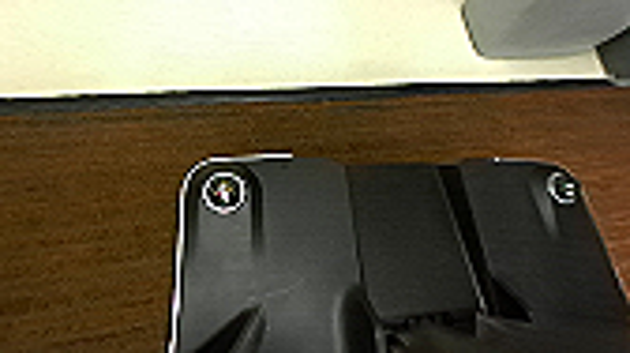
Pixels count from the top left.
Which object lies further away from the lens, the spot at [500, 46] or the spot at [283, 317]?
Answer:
spot at [500, 46]
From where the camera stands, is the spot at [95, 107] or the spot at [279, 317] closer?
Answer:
spot at [279, 317]
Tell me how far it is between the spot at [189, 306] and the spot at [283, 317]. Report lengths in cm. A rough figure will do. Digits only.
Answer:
11
